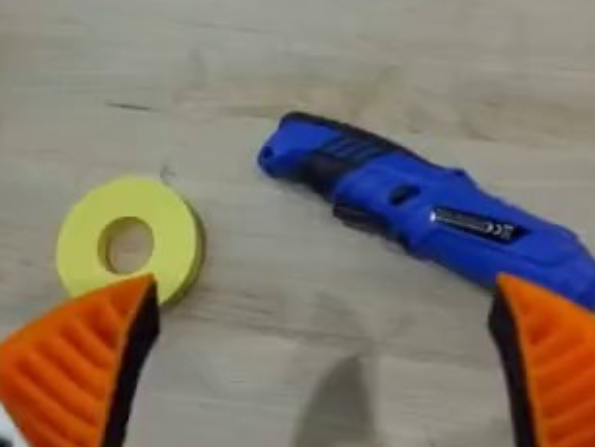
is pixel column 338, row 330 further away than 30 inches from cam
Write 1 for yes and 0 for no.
0

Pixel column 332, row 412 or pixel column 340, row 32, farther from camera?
pixel column 340, row 32

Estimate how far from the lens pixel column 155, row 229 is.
approx. 17.1 inches

